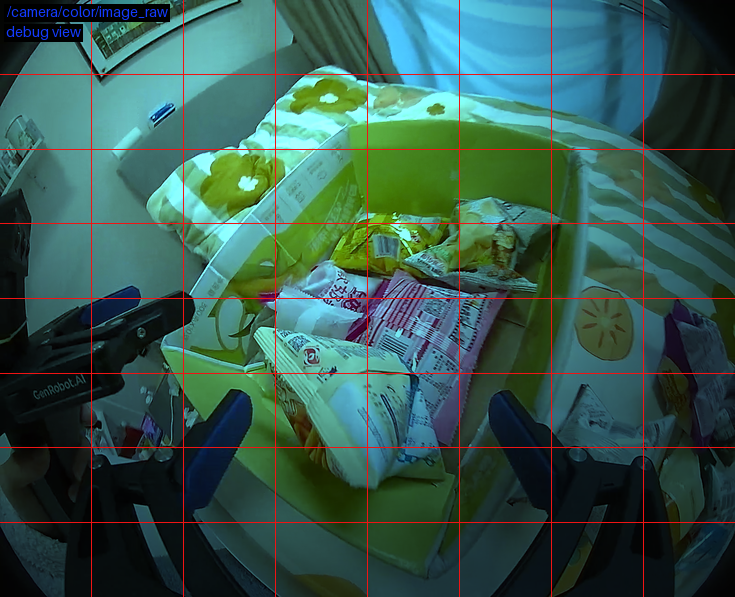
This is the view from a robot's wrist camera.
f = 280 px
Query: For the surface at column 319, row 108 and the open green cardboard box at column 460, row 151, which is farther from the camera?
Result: the surface at column 319, row 108
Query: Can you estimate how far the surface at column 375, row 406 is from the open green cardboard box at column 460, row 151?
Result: around 24.5 centimeters
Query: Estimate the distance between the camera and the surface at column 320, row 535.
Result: around 19.0 centimeters
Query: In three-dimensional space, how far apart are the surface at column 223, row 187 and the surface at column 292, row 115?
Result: around 40.6 centimeters
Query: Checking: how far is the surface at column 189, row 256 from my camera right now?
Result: around 103.4 centimeters
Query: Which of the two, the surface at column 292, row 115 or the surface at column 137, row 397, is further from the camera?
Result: the surface at column 137, row 397
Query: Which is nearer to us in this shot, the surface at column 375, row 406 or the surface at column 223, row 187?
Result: the surface at column 375, row 406
